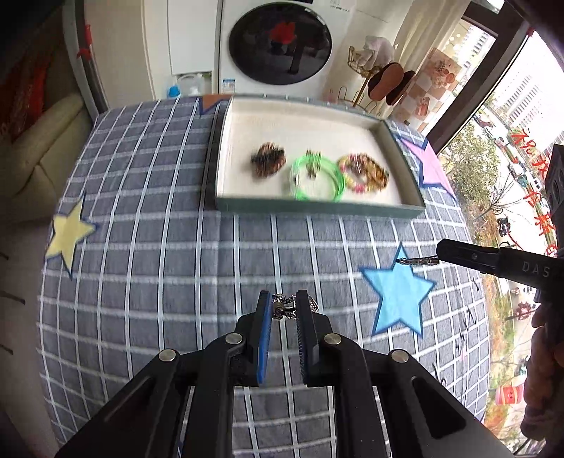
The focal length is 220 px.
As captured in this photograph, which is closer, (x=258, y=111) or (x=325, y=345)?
(x=325, y=345)

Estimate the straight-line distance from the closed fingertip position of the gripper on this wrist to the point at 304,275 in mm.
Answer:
109

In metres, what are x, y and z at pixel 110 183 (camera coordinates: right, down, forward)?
(-0.255, -0.084, 0.236)

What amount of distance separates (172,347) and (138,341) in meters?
0.04

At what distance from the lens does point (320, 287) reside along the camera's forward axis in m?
0.23

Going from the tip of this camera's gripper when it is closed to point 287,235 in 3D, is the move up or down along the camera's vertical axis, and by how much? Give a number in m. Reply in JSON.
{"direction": "up", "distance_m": 0.041}

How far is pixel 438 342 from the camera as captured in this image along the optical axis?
0.23m

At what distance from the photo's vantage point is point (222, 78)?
2.914 feet

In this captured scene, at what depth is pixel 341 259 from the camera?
253mm

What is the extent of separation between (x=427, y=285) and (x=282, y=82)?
1.15 meters

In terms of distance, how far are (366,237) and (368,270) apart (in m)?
0.04

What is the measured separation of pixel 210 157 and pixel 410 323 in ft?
1.16

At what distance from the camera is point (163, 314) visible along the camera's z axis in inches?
7.59

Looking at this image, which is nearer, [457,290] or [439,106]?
[457,290]

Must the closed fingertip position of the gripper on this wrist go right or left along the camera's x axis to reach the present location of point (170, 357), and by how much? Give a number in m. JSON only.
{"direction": "left", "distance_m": 0.039}

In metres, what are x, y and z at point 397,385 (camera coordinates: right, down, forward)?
(0.034, 0.043, 0.048)

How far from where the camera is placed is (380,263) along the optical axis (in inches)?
10.27

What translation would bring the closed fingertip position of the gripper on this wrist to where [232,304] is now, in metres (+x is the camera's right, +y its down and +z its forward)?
(-0.053, 0.030, 0.081)

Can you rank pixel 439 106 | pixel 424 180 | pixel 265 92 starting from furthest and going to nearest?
pixel 265 92 > pixel 439 106 > pixel 424 180

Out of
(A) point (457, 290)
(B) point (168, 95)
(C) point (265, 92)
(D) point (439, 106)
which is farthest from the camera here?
(C) point (265, 92)

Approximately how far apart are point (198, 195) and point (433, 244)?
1.165 ft

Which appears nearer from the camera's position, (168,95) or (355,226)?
(355,226)

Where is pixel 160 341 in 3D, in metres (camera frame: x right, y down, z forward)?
(-0.128, 0.104, 0.180)

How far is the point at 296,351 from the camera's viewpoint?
203 mm

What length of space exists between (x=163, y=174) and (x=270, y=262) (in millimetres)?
190

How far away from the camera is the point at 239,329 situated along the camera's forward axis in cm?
8.4

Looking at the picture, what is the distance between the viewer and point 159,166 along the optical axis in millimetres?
260
